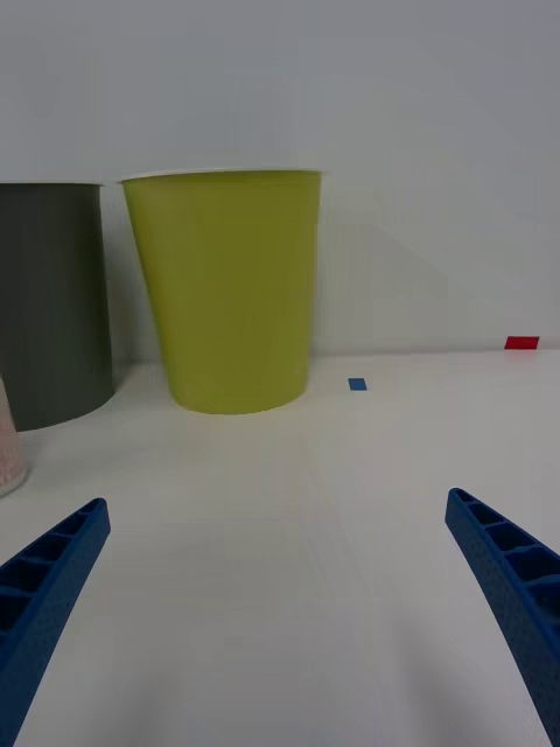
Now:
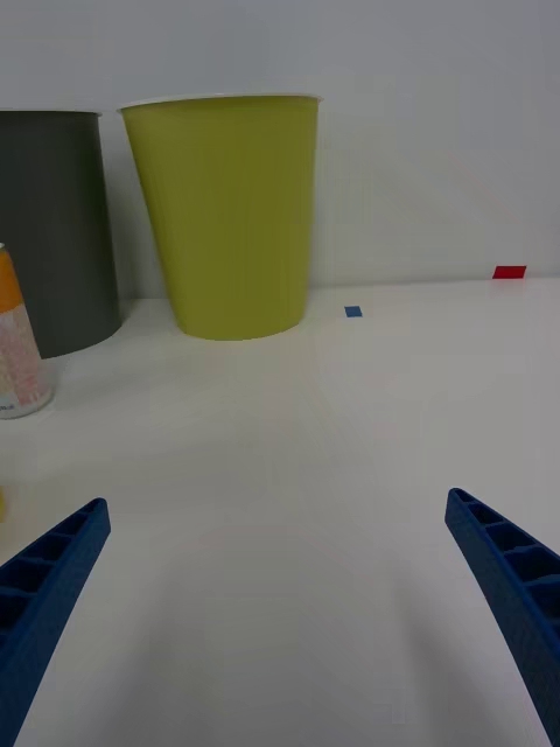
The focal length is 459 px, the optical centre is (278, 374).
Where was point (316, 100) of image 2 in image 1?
[319, 175]
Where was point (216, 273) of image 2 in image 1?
[213, 345]
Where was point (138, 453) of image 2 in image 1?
[111, 551]
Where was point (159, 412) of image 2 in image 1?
[141, 499]
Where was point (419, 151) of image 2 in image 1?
[424, 222]
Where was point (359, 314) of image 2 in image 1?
[364, 387]
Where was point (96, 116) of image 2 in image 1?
[97, 187]
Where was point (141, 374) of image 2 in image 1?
[128, 451]
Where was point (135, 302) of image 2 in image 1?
[133, 369]
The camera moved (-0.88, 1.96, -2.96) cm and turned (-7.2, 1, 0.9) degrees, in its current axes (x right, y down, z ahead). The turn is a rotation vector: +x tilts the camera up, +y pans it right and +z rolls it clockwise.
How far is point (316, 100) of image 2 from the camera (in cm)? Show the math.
In image 1: (319, 175)
Lens distortion: small
Corrected for the turn = (319, 175) rotated by (7.2, -1, -0.9) degrees = (310, 102)
Parallax in x = 310 - 316 = -6 px, too small to triangulate
Depth by eye: about 42.9 cm
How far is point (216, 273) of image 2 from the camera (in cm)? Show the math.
In image 1: (213, 345)
Lens distortion: small
Corrected for the turn = (213, 345) rotated by (7.2, -1, -0.9) degrees = (203, 287)
Parallax in y = 287 - 273 = 14 px
Pixels from centre = 287 - 374 = -87 px
Depth = (focal length * move down - pixels from centre * move ahead) / parallax = (459 * 1.96 - (-87) * (-2.96)) / 14 = (899.64 - 257.52) / 14 = 642.12 / 14 = 45.9 cm
